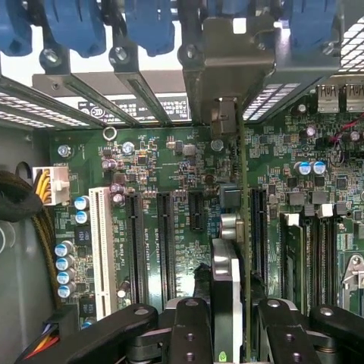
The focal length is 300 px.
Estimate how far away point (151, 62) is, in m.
0.089
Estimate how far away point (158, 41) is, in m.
0.080
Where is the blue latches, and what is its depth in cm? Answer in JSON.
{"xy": [150, 23], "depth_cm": 7.6}
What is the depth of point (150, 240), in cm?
19.9
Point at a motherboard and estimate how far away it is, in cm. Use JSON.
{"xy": [156, 160], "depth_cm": 19.7}
